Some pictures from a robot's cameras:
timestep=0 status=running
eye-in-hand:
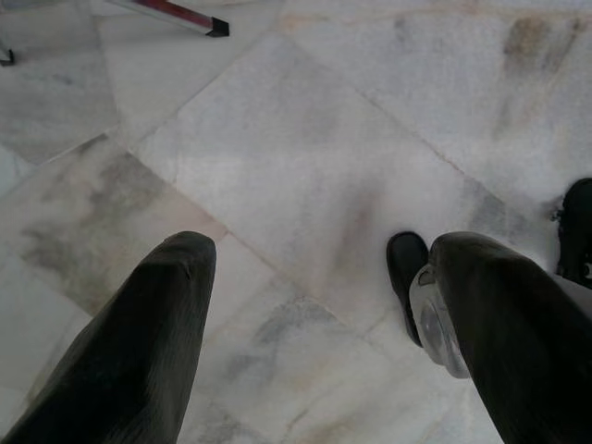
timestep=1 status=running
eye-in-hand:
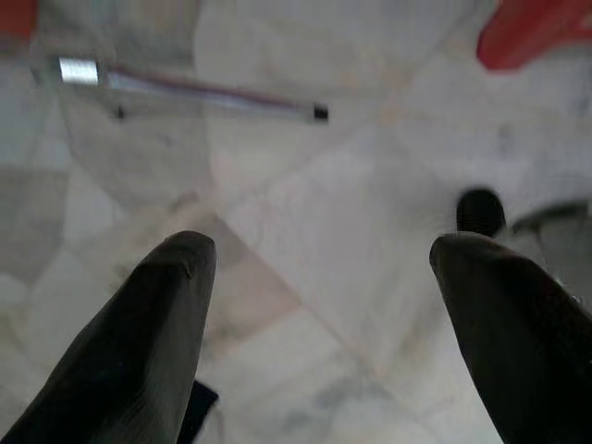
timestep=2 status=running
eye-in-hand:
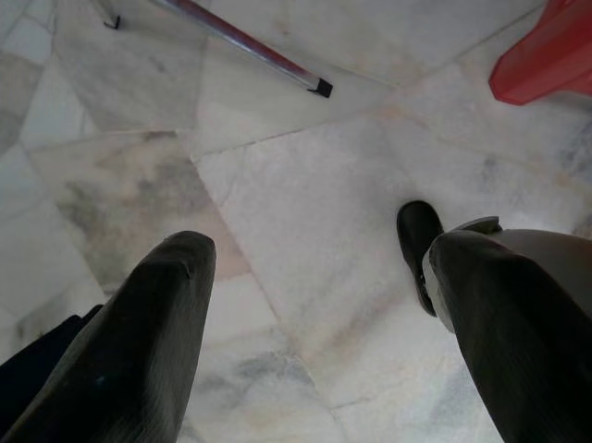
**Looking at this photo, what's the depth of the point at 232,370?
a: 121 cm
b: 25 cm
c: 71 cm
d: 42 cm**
c

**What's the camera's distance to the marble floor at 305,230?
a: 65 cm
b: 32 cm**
a

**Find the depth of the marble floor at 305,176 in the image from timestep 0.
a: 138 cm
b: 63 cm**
b

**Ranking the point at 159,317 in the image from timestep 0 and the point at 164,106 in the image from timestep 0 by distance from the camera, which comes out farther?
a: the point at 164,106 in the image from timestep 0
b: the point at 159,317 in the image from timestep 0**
a

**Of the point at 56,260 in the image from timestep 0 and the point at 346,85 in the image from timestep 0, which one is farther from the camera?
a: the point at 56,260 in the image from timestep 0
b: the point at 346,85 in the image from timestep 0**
a

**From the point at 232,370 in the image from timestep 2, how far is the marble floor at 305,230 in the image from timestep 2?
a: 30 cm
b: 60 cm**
a

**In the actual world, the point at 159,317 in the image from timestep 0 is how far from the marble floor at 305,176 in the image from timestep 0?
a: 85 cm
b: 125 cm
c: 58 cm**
c

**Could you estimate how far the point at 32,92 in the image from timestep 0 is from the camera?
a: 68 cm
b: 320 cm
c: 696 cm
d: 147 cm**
a

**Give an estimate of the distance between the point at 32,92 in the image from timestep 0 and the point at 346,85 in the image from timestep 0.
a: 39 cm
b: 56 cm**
b

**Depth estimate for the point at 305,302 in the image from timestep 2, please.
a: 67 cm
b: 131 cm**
a

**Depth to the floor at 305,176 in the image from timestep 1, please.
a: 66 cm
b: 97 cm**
a

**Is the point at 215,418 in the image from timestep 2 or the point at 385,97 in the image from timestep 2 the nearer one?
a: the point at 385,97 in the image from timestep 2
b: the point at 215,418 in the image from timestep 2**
a

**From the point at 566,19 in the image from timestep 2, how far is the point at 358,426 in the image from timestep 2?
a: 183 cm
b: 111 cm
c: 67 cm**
c

